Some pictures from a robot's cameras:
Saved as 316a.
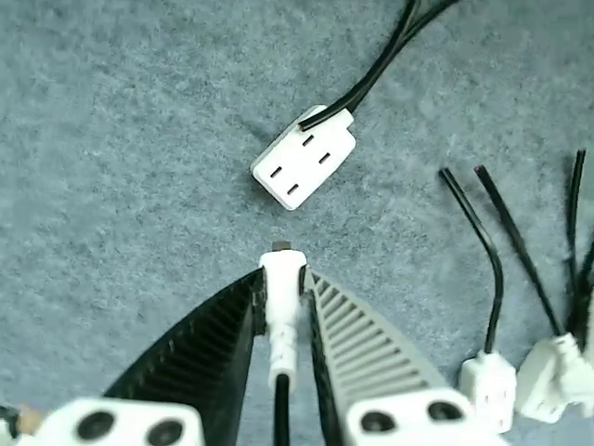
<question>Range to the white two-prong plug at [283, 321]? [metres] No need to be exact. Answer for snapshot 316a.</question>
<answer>I'd estimate 0.12 meters.</answer>
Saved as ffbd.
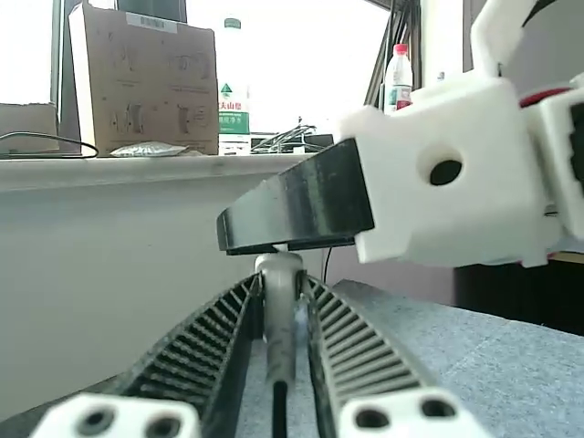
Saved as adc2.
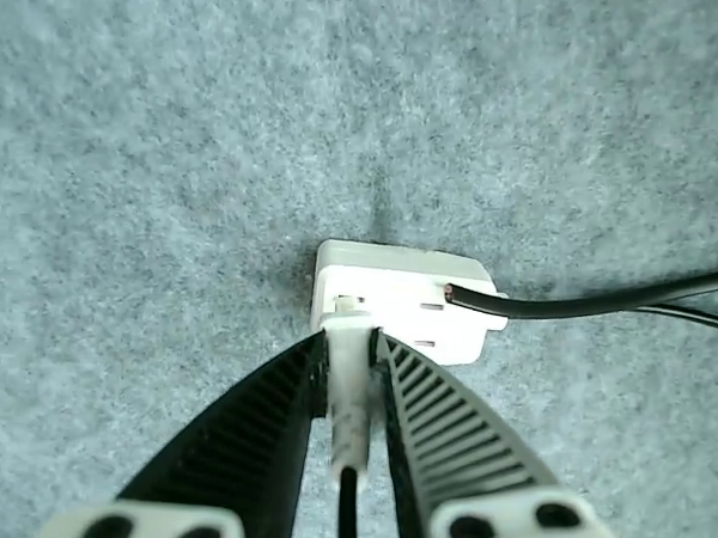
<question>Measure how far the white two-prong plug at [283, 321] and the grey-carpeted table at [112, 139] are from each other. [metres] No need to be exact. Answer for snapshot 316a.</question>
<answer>Looks like 0.14 meters.</answer>
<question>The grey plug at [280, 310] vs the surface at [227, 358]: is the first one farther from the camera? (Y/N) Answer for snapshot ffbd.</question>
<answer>Y</answer>
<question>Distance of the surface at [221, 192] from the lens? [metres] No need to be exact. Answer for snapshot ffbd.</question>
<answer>Looks like 0.59 meters.</answer>
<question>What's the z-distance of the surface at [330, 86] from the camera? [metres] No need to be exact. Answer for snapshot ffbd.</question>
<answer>Somewhere near 1.10 meters.</answer>
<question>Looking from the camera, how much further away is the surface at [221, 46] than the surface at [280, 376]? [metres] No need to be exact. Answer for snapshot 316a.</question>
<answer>0.09 meters, approximately.</answer>
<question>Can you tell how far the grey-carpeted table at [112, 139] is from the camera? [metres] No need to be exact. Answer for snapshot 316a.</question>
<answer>Approximately 0.21 meters.</answer>
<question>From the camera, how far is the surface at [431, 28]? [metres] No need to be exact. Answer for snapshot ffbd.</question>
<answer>Depth: 1.15 meters.</answer>
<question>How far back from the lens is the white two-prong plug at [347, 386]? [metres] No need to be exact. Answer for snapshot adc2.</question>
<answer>Looks like 0.13 meters.</answer>
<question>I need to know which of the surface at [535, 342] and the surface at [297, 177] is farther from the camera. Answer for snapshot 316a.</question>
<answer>Probably the surface at [535, 342].</answer>
